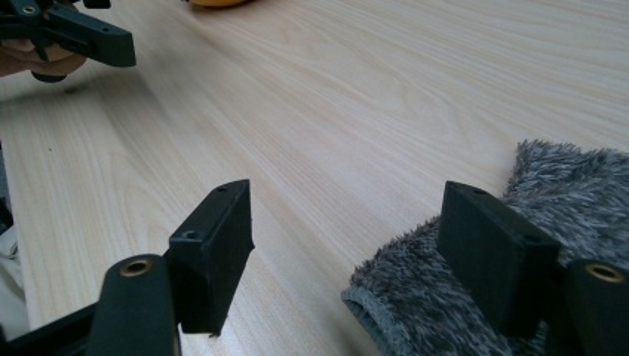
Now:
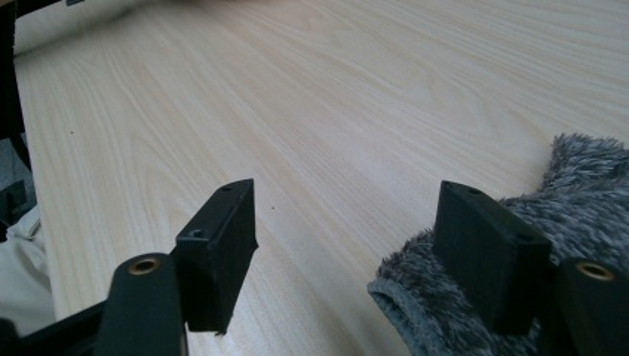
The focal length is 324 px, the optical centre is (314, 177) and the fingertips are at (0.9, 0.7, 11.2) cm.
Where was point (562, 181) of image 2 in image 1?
[525, 186]
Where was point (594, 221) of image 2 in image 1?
[550, 224]
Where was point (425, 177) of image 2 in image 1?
[398, 185]
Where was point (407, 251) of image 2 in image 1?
[378, 258]
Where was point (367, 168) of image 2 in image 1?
[343, 178]
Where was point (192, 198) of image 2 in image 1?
[171, 212]
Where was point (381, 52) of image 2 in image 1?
[357, 63]
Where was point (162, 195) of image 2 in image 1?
[141, 210]
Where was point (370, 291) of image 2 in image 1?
[343, 299]
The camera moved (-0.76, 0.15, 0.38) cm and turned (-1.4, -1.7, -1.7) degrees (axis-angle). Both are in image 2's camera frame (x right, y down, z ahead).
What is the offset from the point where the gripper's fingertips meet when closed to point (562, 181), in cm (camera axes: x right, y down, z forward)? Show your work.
In image 1: (525, 186)
Lens distortion: small
Without the rotation = (525, 186) rotated by (1.4, 1.7, 1.7) degrees = (539, 185)
Disparity in x = 539 - 562 = -23 px
Pixels from centre = 539 - 314 = 225 px
Depth = (focal length * move right - pixels from centre * move ahead) / disparity = (324 * (-0.76) - 225 * 0.38) / (-23) = (-246.24 - 85.5) / (-23) = -331.74 / (-23) = 14.4 cm
Right of the camera ≈ 11.2 cm
Down from the camera ≈ 0.2 cm
From the fingertips = (right, down, depth) - fingertips = (11.2, 0.2, 14.4) - (0.9, 0.7, 11.2) = (10.3, -0.5, 3.2) cm
Would the fingertips close on that exact spot? no
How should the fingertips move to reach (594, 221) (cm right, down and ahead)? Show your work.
In image 1: (550, 224)
Lens distortion: small
Without the rotation = (550, 224) rotated by (1.4, 1.7, 1.7) degrees = (563, 224)
Disparity in x = 563 - 594 = -31 px
Pixels from centre = 563 - 314 = 249 px
Depth = (focal length * move right - pixels from centre * move ahead) / disparity = (324 * (-0.76) - 249 * 0.38) / (-31) = (-246.24 - 94.62) / (-31) = -340.86 / (-31) = 11.0 cm
Right of the camera = (x - centre x) * depth / focal length = (594 - 314) * 11.0 / 324 = 9.5 cm
Down from the camera = (y - centre y) * depth / focal length = (221 - 177) * 11.0 / 324 = 1.5 cm
From the fingertips = (right, down, depth) - fingertips = (9.5, 1.5, 11.0) - (0.9, 0.7, 11.2) = (8.6, 0.8, -0.2) cm
Would the fingertips close on that exact spot? no
